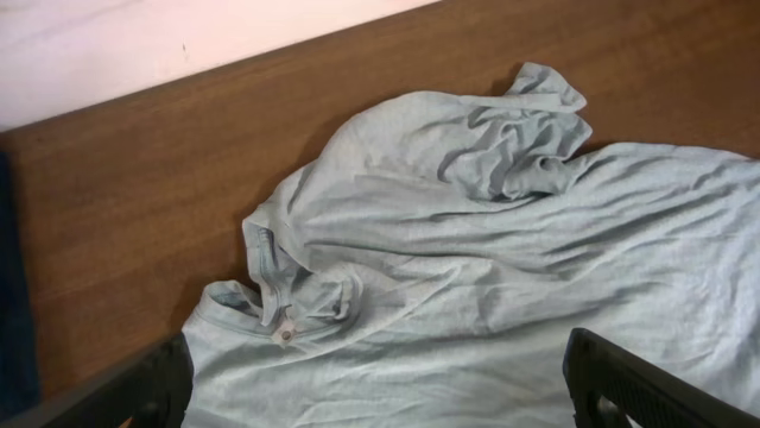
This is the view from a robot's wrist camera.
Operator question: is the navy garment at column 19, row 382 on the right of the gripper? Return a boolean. False
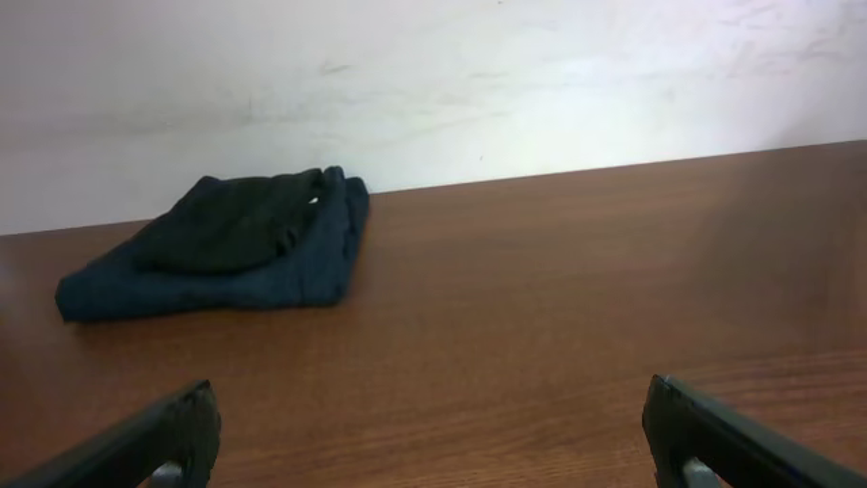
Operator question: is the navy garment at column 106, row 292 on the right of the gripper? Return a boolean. False
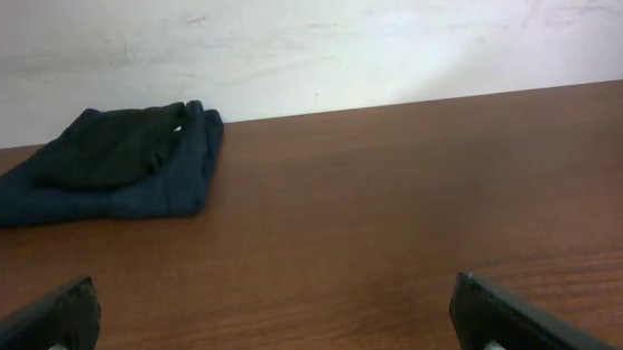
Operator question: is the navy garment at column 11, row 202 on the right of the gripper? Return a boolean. False
